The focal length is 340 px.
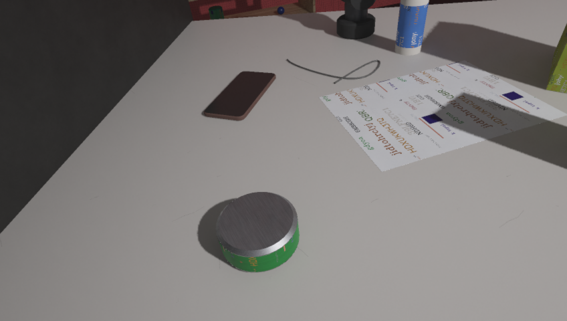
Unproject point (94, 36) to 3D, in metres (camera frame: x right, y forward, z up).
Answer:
(-0.325, 0.585, 0.213)

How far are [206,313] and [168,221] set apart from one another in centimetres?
13.1

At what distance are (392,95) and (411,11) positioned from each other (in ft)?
0.605

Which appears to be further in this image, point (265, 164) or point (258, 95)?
point (258, 95)

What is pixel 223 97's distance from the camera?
608 millimetres

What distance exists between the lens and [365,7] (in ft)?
2.404

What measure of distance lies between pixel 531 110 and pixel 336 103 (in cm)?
28.7

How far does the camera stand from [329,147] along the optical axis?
1.583ft

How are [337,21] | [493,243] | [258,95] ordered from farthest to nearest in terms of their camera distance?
1. [337,21]
2. [258,95]
3. [493,243]

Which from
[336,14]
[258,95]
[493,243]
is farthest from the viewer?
[336,14]

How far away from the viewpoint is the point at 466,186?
1.318ft

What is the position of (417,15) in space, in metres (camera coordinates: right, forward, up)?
(0.249, 0.633, 0.269)

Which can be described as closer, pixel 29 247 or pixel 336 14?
pixel 29 247

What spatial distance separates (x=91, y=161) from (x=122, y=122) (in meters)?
0.106

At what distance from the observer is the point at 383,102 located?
1.830ft

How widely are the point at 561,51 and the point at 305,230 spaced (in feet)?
1.573

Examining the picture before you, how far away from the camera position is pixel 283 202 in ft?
1.190

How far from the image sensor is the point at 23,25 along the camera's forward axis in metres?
0.450

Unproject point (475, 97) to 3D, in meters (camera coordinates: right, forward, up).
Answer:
(0.305, 0.542, 0.100)

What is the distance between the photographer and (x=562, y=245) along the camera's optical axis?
1.085 ft

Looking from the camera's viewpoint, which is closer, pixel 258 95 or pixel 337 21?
pixel 258 95

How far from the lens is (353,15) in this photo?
2.471 feet

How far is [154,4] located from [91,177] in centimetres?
48.7
